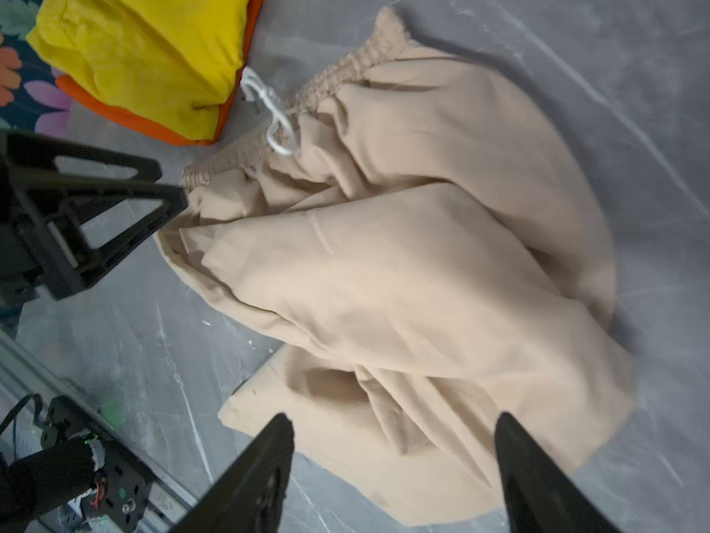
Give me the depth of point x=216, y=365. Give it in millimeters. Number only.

354

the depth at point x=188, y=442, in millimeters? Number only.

368

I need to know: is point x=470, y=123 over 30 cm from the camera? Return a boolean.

False

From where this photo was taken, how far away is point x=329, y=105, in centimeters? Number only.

26.2

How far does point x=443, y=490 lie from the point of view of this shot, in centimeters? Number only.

23.0

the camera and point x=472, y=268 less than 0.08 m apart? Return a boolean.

False

